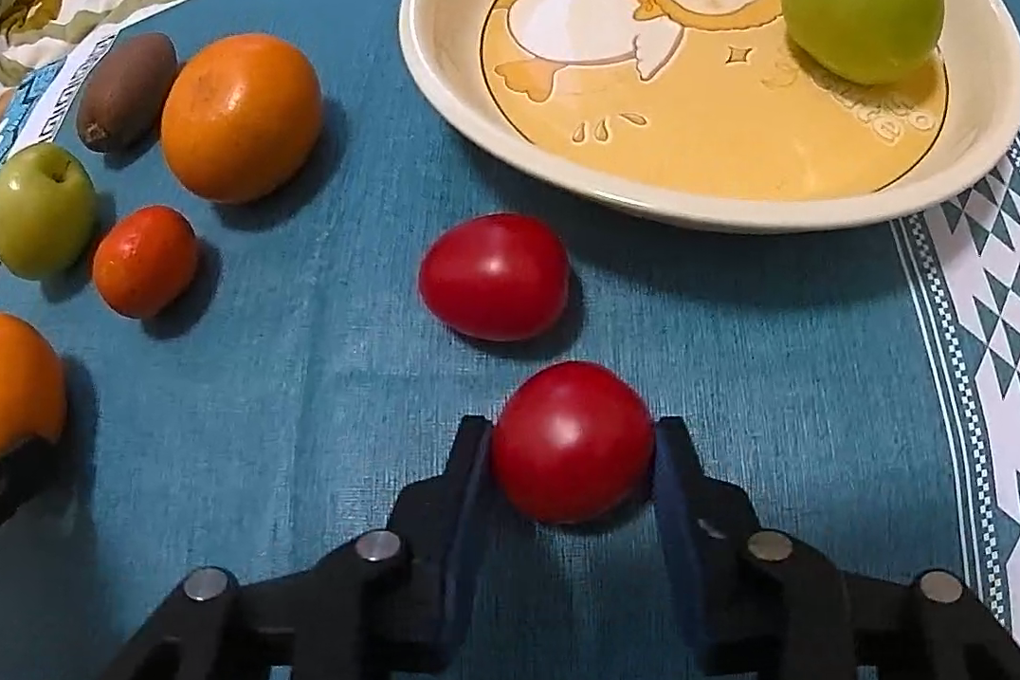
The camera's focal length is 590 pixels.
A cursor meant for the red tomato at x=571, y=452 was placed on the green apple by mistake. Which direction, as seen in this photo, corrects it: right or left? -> Left
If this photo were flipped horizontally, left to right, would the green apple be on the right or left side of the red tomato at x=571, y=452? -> Left
